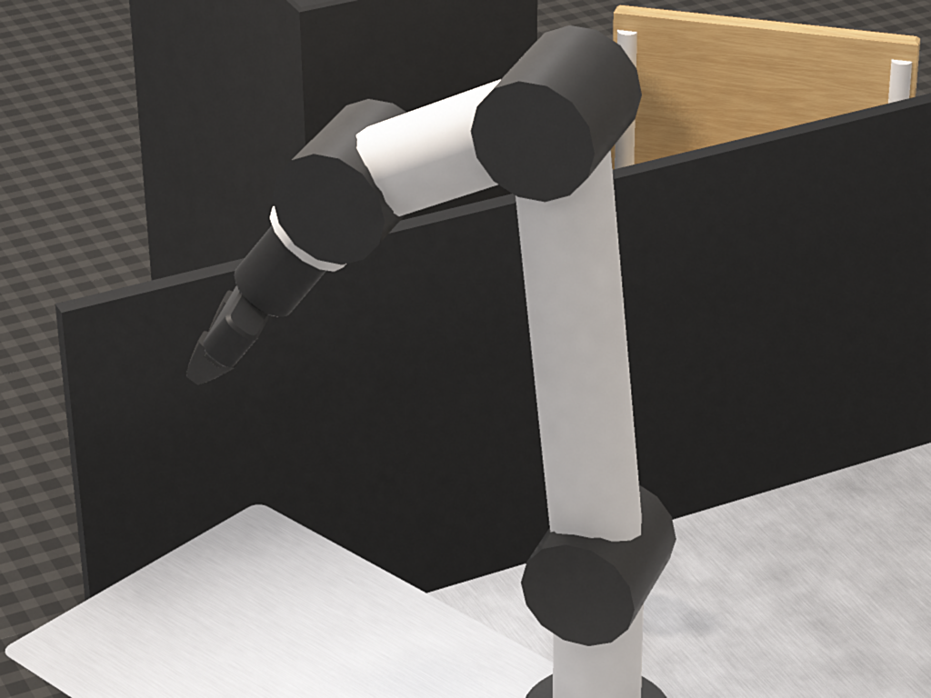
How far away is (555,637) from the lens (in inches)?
93.28

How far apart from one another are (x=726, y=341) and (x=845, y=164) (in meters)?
0.243

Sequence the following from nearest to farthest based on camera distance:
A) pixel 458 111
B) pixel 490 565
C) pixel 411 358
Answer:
pixel 458 111, pixel 411 358, pixel 490 565

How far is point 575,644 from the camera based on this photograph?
92.20 inches

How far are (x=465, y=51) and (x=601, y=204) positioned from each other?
1.263 m

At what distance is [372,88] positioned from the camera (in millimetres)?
3339

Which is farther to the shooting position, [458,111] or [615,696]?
[615,696]

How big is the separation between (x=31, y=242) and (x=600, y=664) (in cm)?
281.9

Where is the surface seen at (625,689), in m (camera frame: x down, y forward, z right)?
(0.296, 2.369, 0.140)

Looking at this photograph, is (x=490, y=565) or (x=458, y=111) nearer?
(x=458, y=111)

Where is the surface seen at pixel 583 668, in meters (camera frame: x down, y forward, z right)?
(0.276, 2.351, 0.102)

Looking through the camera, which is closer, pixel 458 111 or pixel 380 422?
pixel 458 111

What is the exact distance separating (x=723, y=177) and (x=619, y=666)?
0.822 metres

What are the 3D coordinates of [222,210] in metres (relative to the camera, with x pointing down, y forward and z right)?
(-0.188, 3.692, -0.330)

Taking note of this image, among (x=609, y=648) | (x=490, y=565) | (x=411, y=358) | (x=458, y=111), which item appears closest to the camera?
(x=458, y=111)

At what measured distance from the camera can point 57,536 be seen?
4166mm

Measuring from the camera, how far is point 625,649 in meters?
2.346

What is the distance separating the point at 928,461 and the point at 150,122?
1489 mm

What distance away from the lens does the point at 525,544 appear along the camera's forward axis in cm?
313.6

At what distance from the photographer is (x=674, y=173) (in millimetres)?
2979

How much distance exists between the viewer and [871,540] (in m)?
2.700

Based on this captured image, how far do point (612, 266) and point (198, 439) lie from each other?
0.804 metres

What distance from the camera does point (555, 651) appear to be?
2.377m
